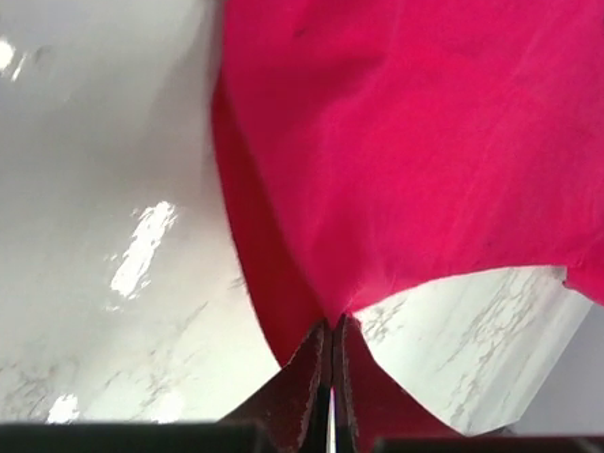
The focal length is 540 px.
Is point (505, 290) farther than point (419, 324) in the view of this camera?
Yes

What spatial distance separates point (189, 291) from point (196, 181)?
4.1 centimetres

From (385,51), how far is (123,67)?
9.7 centimetres

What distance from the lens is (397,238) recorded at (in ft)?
0.876

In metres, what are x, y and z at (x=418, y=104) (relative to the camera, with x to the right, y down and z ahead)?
(0.050, -0.052, 0.229)

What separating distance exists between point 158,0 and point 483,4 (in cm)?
15.0

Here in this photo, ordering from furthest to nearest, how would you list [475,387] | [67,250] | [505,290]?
[475,387] → [505,290] → [67,250]

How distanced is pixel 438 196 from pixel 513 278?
0.637ft

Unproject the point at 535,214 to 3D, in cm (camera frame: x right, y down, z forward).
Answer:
(17.2, -0.9, 38.4)

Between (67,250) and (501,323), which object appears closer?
(67,250)

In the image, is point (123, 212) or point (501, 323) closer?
point (123, 212)

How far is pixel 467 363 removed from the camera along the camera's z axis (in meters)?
0.453

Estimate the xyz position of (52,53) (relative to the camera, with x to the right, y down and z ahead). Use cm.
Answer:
(-5.5, -3.8, 12.5)

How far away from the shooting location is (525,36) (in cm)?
26.2

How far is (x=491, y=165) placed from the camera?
303 millimetres

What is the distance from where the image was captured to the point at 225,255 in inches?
7.47

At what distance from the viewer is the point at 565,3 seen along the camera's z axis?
0.896 feet

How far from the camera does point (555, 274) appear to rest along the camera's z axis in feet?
1.710

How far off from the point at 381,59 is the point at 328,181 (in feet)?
0.157

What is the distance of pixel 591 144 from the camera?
0.397 m

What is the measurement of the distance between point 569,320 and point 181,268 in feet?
2.162

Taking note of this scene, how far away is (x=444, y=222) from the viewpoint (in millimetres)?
294

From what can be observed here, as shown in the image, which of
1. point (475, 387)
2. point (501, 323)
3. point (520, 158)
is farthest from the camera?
point (475, 387)
